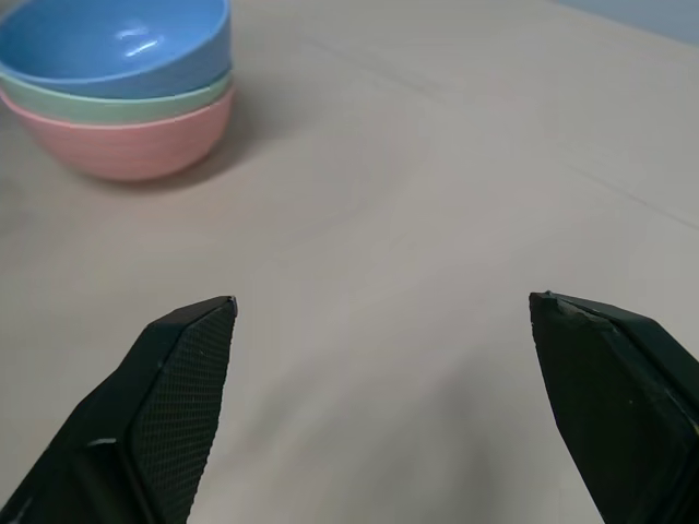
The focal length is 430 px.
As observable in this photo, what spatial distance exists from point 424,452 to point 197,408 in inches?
5.30

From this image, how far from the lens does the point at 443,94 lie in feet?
1.315

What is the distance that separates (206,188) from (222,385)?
222mm

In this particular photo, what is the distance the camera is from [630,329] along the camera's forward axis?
7.1 cm

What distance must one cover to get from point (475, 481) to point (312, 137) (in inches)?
10.24

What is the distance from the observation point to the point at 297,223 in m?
0.273

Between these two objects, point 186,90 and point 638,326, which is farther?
point 186,90

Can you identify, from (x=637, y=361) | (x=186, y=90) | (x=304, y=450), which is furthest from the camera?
(x=186, y=90)

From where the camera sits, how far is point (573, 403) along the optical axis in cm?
8.0

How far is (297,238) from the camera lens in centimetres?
26.4

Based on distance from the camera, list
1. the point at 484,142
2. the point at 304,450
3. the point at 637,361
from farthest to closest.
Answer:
the point at 484,142 → the point at 304,450 → the point at 637,361

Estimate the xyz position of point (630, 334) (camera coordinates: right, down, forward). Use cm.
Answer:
(4.7, 1.2, 7.0)

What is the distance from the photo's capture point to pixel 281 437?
18.0 centimetres

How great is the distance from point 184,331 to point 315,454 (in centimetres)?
12.5

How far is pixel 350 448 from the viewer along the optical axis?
0.599 ft

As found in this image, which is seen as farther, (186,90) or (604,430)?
(186,90)

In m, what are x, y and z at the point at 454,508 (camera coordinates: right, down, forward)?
(0.044, 0.097, 0.168)

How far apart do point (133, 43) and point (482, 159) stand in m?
0.267

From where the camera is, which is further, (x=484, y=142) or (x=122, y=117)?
(x=484, y=142)

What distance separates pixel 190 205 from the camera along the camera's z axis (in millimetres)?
276

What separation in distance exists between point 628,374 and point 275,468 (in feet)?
0.466

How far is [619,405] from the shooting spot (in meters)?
0.066

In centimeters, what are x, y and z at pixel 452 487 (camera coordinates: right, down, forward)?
(4.4, 9.2, 17.4)
